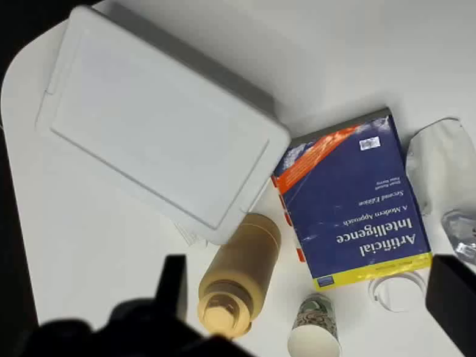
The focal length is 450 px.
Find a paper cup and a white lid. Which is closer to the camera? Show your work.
Paper cup: at (314, 346), depth ≈ 69.6 cm
White lid: at (179, 142), depth ≈ 61.3 cm
Comparison: 61.3 < 69.6
Closer to the camera: white lid
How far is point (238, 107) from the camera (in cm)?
57.9
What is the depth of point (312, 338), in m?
0.69
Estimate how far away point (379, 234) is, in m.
0.67
